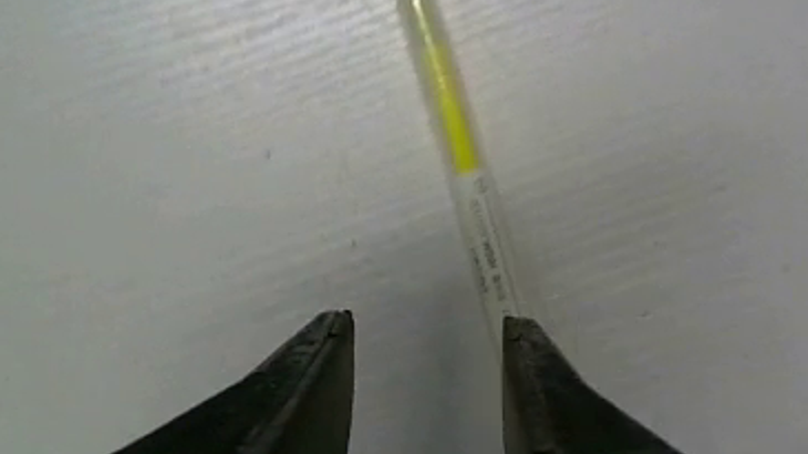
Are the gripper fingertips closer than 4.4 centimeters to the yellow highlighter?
no
